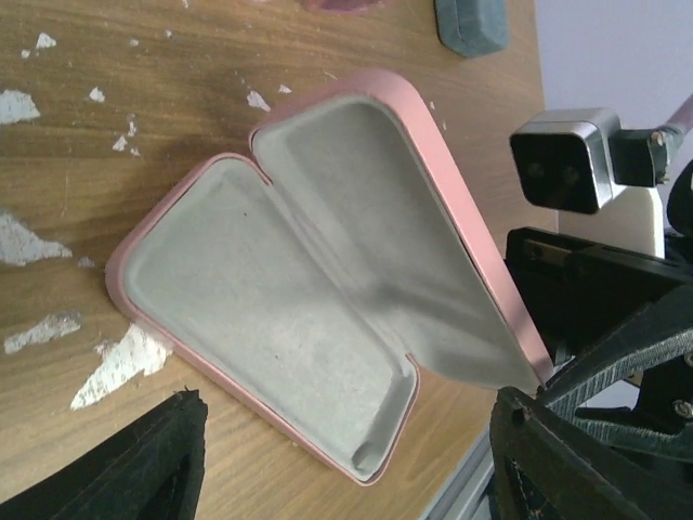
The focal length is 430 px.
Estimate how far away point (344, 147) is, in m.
0.141
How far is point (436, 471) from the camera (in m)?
0.298
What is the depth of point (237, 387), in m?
0.167
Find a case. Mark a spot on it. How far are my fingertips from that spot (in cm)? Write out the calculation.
Where the fingertips would meet: at (348, 417), depth ≈ 9.5 cm
Case: at (328, 265), depth ≈ 20.0 cm
Forward = object depth - fingertip depth = 20.0 - 9.5 = 10.5 cm
Right of the fingertips ≈ -0.8 cm
Down from the fingertips ≈ -3.4 cm
Distance = sqrt(forward^2 + right^2 + down^2) = sqrt(10.5^2 + (-0.8)^2 + (-3.4)^2) = 11.1 cm
